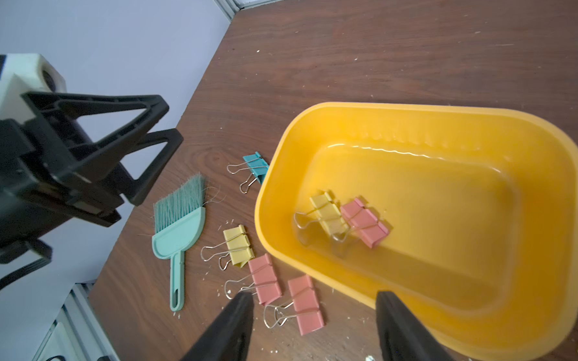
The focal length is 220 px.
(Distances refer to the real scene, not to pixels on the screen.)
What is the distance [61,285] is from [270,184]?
0.551 m

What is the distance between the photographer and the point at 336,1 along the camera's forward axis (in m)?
0.429

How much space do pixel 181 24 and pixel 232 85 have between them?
20.2 centimetres

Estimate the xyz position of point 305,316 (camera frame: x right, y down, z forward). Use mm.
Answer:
(19, 137, 234)

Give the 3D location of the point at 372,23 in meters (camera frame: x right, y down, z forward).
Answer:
(0.141, -0.247, 0.360)

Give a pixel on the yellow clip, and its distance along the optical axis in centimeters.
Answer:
(327, 214), 25.6 centimeters

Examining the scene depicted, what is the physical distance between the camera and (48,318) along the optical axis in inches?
19.40

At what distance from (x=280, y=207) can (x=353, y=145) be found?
0.399 feet

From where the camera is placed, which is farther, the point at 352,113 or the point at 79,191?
the point at 352,113

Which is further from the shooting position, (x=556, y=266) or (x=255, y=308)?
(x=255, y=308)

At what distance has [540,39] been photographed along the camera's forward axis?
226 mm

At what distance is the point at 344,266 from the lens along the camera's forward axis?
0.777 ft

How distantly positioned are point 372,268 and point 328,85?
0.268m

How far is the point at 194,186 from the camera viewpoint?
415 mm

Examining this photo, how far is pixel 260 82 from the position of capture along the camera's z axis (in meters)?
0.451

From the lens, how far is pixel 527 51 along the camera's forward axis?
0.228 metres

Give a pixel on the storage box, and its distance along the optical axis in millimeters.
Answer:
[405, 150], 246 millimeters

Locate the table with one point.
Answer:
(387, 46)

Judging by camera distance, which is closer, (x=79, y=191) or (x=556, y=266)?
(x=556, y=266)

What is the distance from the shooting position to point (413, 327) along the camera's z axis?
0.232 ft
